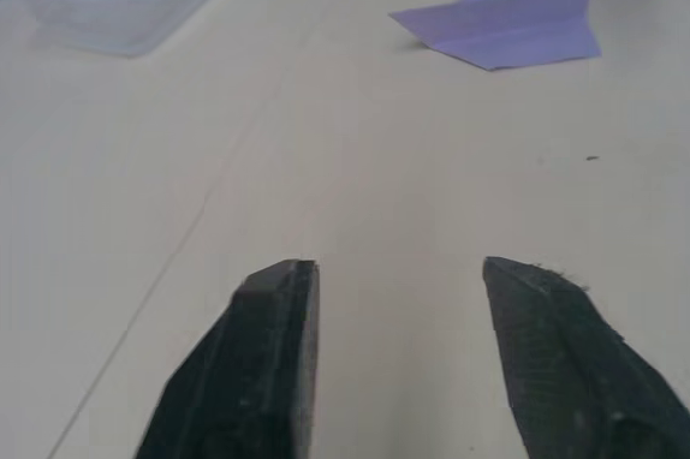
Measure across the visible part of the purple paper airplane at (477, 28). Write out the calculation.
Actual size ≈ 12.4 cm
Edge pixels: (416, 38), (587, 11)
Size in pixels = √((587 - 416)² + (38 - 11)²) = 173 px
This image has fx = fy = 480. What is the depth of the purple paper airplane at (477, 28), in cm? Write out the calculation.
Depth = focal length × actual size / size in pixels = 480 × 12.4 / 173 = 34.4 cm
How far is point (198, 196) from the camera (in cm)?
29.6
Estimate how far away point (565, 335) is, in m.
0.07
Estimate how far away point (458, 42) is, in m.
0.34
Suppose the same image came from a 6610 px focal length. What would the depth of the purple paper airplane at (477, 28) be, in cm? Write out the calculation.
Depth = focal length × actual size / size in pixels = 6610 × 12.4 / 173 = 473.8 cm
